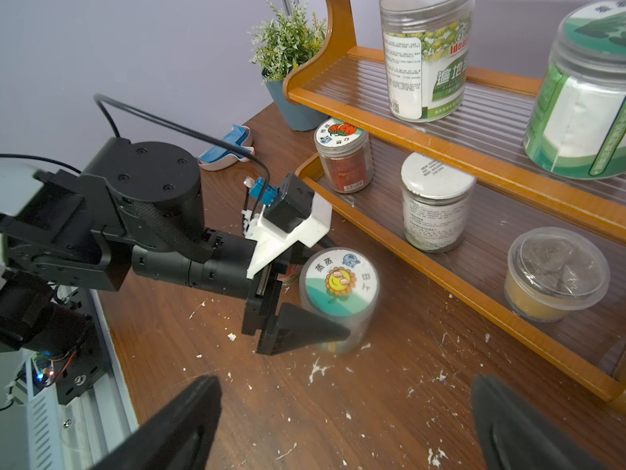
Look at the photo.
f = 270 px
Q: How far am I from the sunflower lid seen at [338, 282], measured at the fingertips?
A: 19.2 centimeters
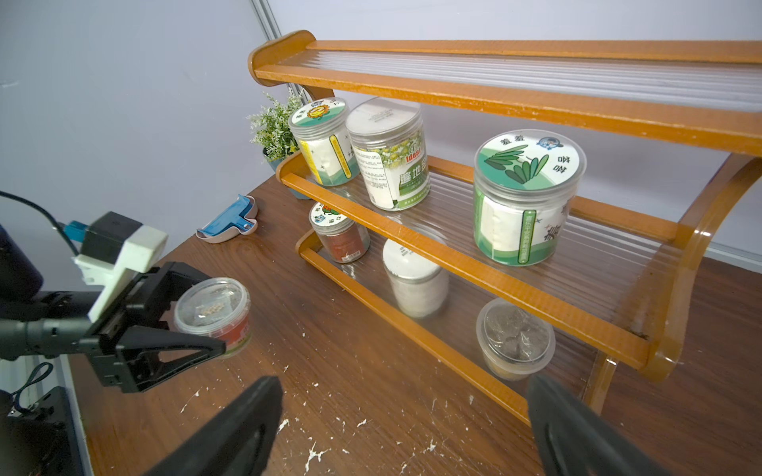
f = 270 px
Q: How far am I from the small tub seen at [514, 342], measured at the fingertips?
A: 24.2 centimeters
